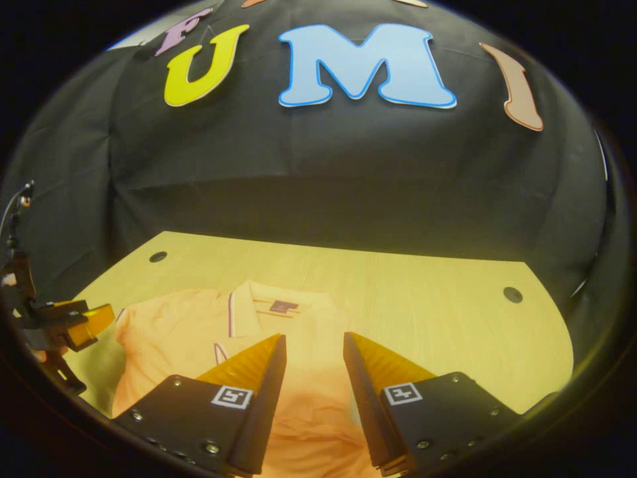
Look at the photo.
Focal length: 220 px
<question>Can you tell me whether the point at <322, 334> or the point at <220, 232> is closer to the camera?</question>
<answer>The point at <322, 334>, by the look of it.</answer>
<question>Which is closer to the camera if you compare the point at <352, 330> and the point at <395, 292>?</question>
<answer>Pretty sure it's the point at <352, 330>.</answer>
<question>How far from the point at <322, 334> is the point at <352, 330>?</question>
<answer>About 49 mm.</answer>
